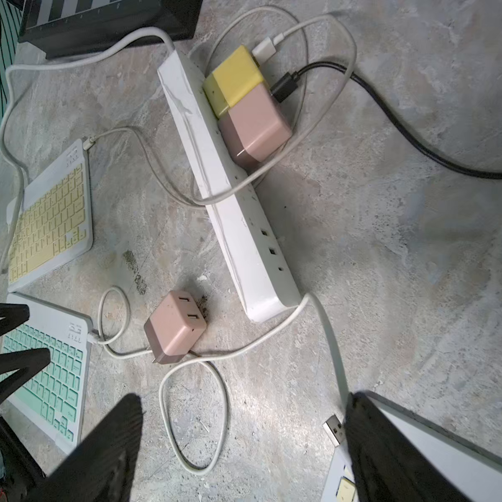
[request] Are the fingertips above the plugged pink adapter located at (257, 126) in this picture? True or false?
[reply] False.
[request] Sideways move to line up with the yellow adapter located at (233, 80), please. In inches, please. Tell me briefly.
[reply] Roughly 0.2 in left.
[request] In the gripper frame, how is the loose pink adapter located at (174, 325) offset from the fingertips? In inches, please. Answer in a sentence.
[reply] Move 2.1 in left, 2.7 in down and 4.6 in forward.
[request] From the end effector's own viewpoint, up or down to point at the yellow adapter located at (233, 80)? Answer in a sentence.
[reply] Shift up.
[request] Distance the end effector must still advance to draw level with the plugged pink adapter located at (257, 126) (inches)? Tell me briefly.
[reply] Around 6.3 in to go.
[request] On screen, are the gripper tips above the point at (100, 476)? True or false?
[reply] True.
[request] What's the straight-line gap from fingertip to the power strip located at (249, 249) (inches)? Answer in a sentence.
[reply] I estimate 3.9 in.
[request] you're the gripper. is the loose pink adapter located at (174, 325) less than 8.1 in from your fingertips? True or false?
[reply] True
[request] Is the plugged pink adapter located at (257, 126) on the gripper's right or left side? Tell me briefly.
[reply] Right, I think.
